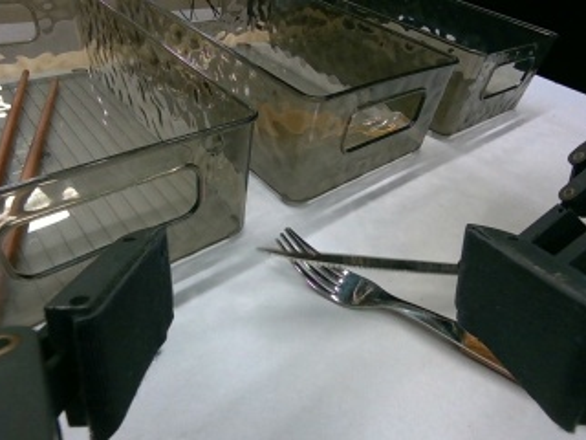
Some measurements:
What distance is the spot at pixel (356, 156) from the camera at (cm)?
roughly 27.2cm

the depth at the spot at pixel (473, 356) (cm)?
roughly 19.6cm

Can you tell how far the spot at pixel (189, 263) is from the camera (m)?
roughly 0.215m

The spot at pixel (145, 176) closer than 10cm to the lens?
no

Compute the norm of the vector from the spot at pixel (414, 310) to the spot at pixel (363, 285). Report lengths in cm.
roughly 2.9cm

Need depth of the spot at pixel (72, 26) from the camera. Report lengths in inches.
roughly 13.2in

